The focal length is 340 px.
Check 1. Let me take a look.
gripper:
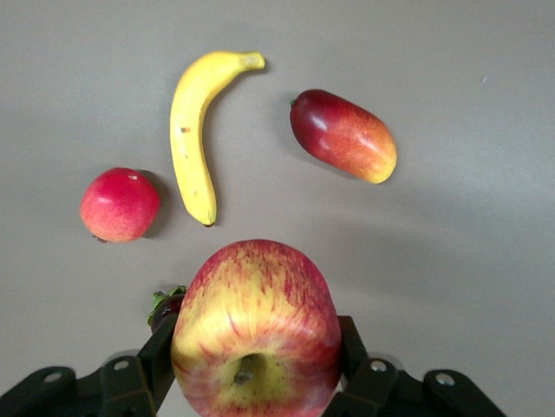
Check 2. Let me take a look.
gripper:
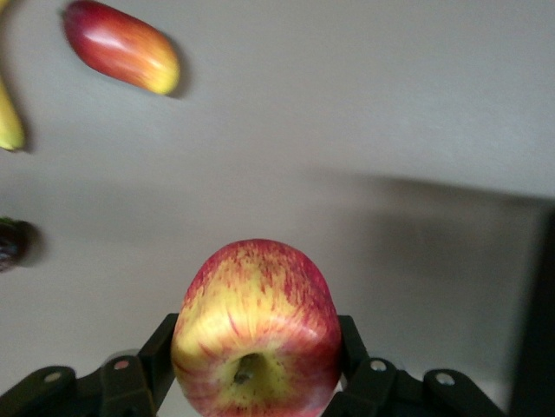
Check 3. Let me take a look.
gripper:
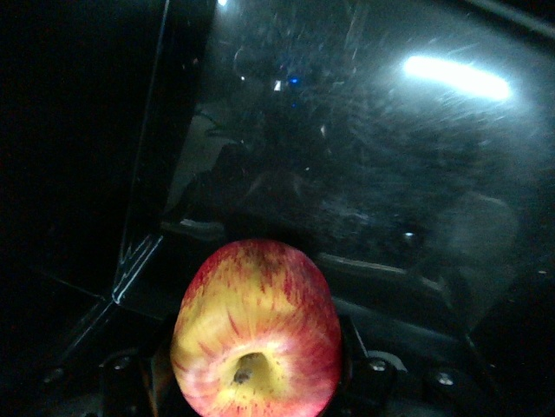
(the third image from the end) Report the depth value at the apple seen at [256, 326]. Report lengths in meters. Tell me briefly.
From the lens, the apple seen at [256, 326] is about 0.115 m away.
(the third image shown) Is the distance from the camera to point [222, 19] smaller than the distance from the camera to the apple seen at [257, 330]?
no
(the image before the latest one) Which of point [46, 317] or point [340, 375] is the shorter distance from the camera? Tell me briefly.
In the depth comparison of point [46, 317] and point [340, 375], the closer one is point [340, 375].
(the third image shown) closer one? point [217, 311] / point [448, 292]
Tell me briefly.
From the camera's viewpoint, the closer of point [217, 311] and point [448, 292] is point [217, 311].
